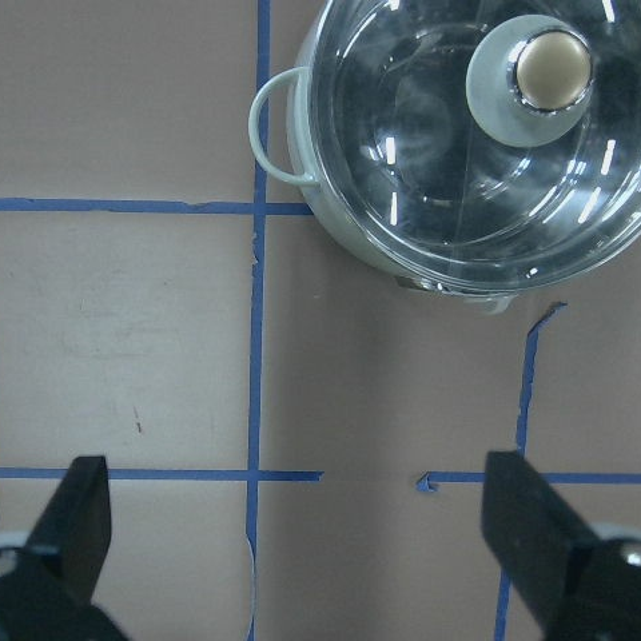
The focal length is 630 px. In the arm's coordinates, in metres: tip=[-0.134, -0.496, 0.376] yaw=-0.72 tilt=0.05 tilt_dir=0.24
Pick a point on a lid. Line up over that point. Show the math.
Lid: pixel (489, 132)
Spot straight below the gripper: (260, 292)
Offset right in the picture ~ 0.125 m
Offset up in the picture ~ 0.107 m
Picture right, in the arm's axes = (cos(yaw), sin(yaw)) = (cos(-0.72), sin(-0.72)) = (0.752, -0.659)
Picture up, in the arm's axes = (-sin(yaw), cos(yaw)) = (0.659, 0.752)
Move = offset right * picture right + offset up * picture up = 0.125 * (0.752, -0.659) + 0.107 * (0.659, 0.752) = (0.165, -0.002) m
Goal = tip + move = (-0.134, -0.496) + (0.165, -0.002) = (0.031, -0.498) m
Length of the move = sqrt(0.165**2 + (-0.002)**2) = 0.165 m
Lined up already (within 0.02 m)? 0.165 >= 0.02, so no
